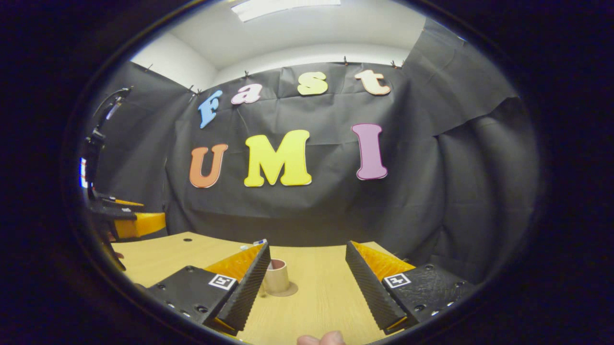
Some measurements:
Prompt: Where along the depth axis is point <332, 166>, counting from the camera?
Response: 27 inches

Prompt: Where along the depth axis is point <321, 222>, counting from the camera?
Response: 26 inches

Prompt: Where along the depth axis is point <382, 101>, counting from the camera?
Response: 28 inches

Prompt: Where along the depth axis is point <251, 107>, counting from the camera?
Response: 33 inches

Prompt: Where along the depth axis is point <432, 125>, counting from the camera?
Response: 25 inches

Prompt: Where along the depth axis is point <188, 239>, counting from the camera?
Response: 24 inches

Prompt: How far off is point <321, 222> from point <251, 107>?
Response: 34 inches

